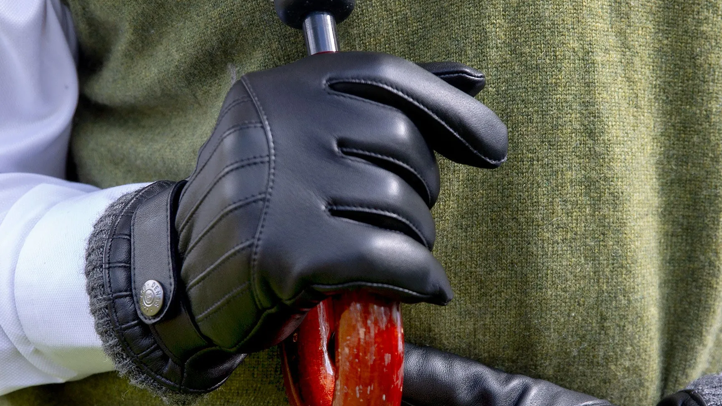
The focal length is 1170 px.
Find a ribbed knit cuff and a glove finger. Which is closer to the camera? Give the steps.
Ribbed knit cuff: pixel (106, 302), depth ≈ 53.7 cm
Glove finger: pixel (422, 105), depth ≈ 48.3 cm
Comparison: 48.3 < 53.7
Answer: glove finger
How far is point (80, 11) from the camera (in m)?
0.608
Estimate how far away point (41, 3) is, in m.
0.587
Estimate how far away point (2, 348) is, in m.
0.592
